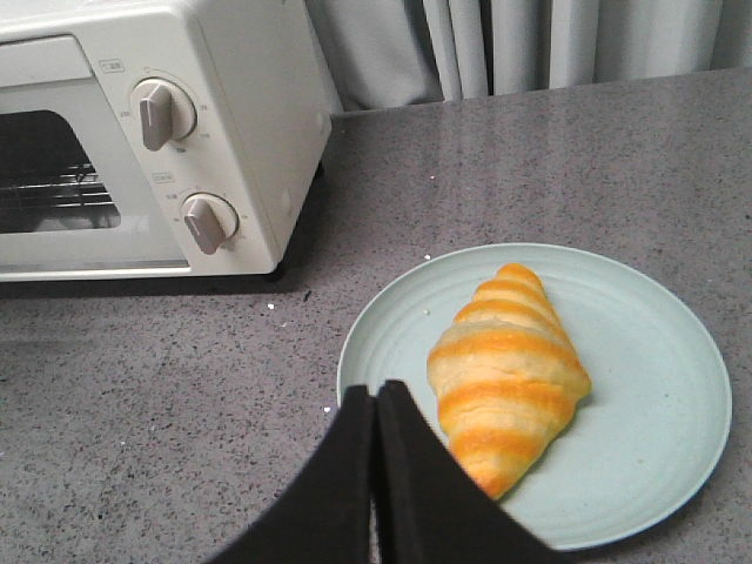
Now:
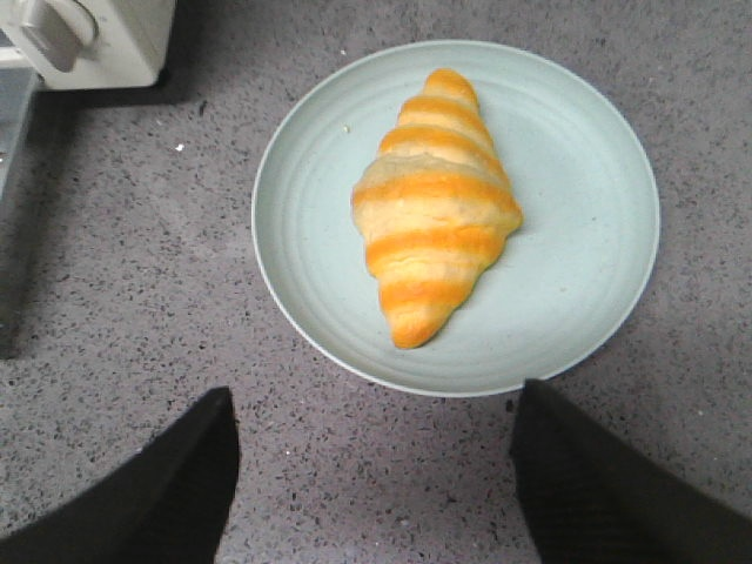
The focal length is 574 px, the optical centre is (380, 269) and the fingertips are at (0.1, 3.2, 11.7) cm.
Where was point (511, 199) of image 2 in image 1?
[578, 362]
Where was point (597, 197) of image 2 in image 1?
[667, 376]
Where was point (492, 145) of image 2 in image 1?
[559, 323]
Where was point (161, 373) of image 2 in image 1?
[235, 517]
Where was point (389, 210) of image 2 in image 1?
[460, 365]
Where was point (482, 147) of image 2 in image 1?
[547, 318]
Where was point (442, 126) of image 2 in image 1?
[510, 299]
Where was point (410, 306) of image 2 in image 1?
[480, 455]
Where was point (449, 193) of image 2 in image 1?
[516, 348]
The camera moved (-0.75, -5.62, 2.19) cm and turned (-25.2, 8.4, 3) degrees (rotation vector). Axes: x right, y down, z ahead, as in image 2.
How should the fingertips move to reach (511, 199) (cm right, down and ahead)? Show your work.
In image 1: (578, 362)
Lens distortion: small
Without the rotation = (578, 362) rotated by (25.2, -8.4, -3) degrees = (489, 97)
Disparity in y = 97 − 199 = -102 px
Pixels from centre = 97 − 269 = -172 px
Depth = (focal length × move down − pixels from centre × move ahead) ÷ disparity = (574 × (-5.62) − (-172) × 2.19) ÷ (-102) = (-3225.88 − (-376.68)) ÷ (-102) = -2849.2 ÷ (-102) = 27.9 cm
Right of the camera = (x − centre x) × depth ÷ focal length = (511 − 380) × 27.9 ÷ 574 = 6.4 cm
Down from the camera = (y − centre y) × depth ÷ focal length = (199 − 269) × 27.9 ÷ 574 = -3.4 cm
Offset = (right, down, depth) − fingertips = (6.4, -3.4, 27.9) − (0.1, 3.2, 11.7) = (6.3, -6.6, 16.2) cm
Between the fingers? no
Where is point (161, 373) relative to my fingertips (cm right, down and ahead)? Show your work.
In image 1: (235, 517)
Lens distortion: small
Without the rotation = (235, 517) rotated by (25.2, -8.4, -3) degrees = (164, 264)
Disparity in y = 264 − 373 = -109 px
Pixels from centre = 264 − 269 = -5 px
Depth = (focal length × move down − pixels from centre × move ahead) ÷ disparity = (574 × (-5.62) − (-5) × 2.19) ÷ (-109) = (-3225.88 − (-10.95)) ÷ (-109) = -3214.93 ÷ (-109) = 29.5 cm
Right of the camera = (x − centre x) × depth ÷ focal length = (161 − 380) × 29.5 ÷ 574 = -11.3 cm
Down from the camera = (y − centre y) × depth ÷ focal length = (373 − 269) × 29.5 ÷ 574 = 5.3 cm
Offset = (right, down, depth) − fingertips = (-11.3, 5.3, 29.5) − (0.1, 3.2, 11.7) = (-11.4, 2.1, 17.8) cm
Between the fingers? no
